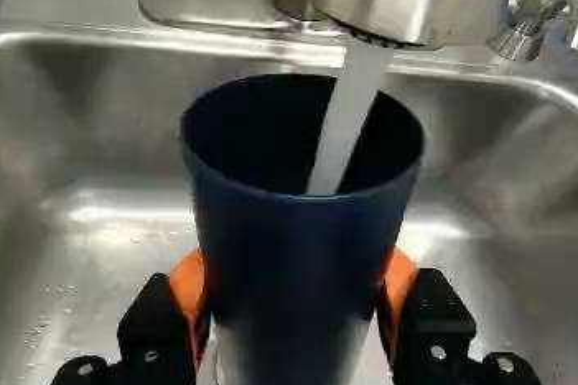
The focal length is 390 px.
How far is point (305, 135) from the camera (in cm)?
17.2
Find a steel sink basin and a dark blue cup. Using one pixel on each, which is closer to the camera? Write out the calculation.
Steel sink basin: at (17, 199), depth ≈ 35.2 cm
Dark blue cup: at (295, 260), depth ≈ 11.4 cm
Compare the depths: 11.4 < 35.2
Closer to the camera: dark blue cup
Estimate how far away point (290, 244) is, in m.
0.110
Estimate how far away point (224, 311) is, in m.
0.146
